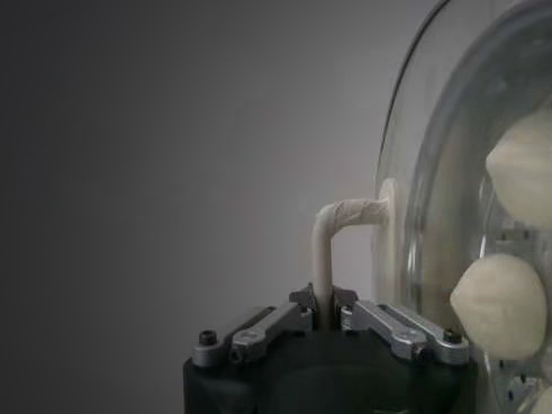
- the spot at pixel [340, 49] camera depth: 23.3 in
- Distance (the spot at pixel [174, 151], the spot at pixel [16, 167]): 8.9 in
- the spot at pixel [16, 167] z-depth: 21.7 in
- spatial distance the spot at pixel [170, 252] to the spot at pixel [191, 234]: 1.5 in
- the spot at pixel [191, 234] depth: 21.1 in
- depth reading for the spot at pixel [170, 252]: 20.8 in
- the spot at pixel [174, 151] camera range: 21.8 in
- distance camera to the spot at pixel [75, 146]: 21.8 in
